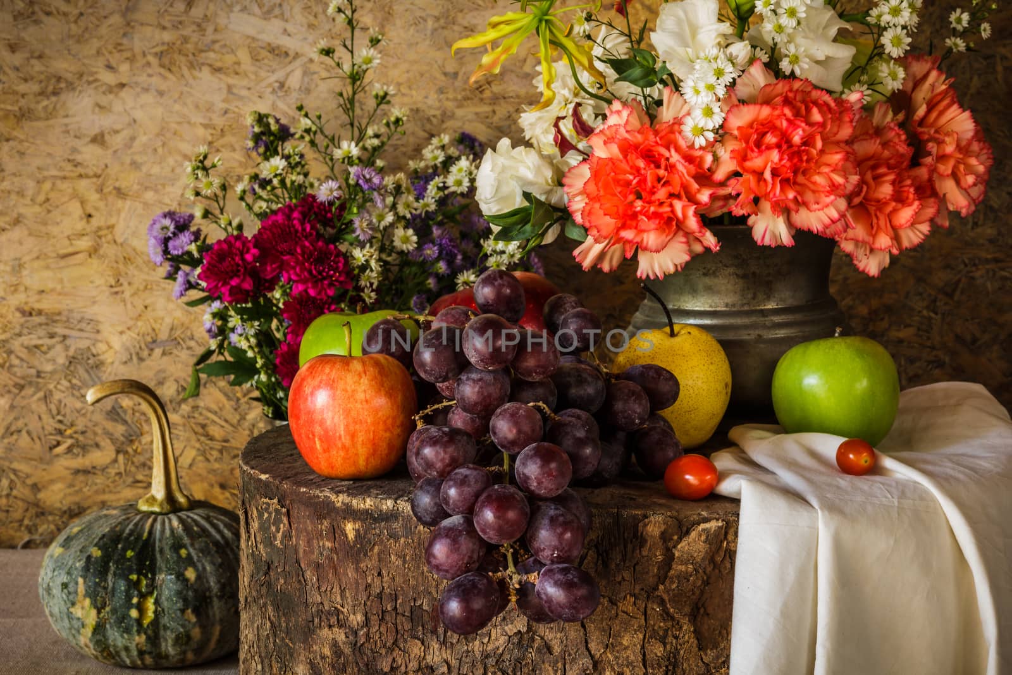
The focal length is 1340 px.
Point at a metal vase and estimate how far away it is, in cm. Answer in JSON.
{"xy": [751, 305], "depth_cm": 90.8}
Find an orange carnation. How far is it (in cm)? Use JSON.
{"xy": [644, 191], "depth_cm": 81.4}
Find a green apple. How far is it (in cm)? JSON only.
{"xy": [837, 389], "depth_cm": 82.6}
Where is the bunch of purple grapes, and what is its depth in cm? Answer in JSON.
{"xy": [521, 452], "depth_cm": 71.4}
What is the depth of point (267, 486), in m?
0.81
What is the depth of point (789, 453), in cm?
80.5
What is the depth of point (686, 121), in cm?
81.3
